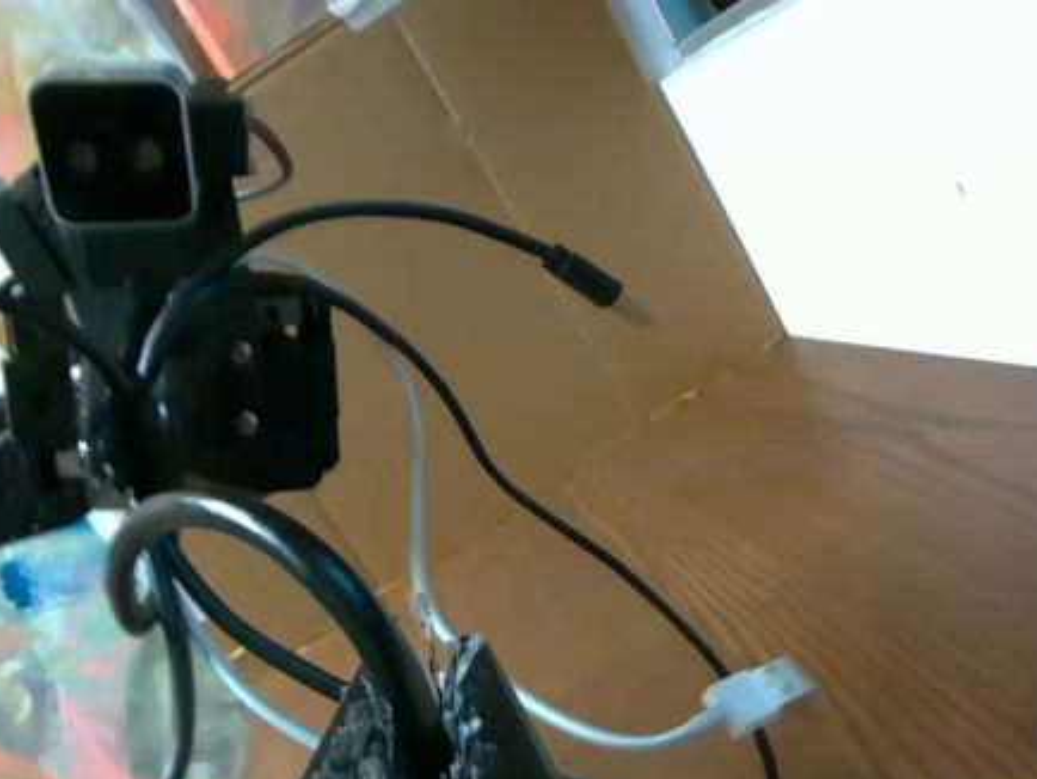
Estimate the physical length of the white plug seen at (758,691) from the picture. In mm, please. 58
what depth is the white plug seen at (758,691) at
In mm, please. 495
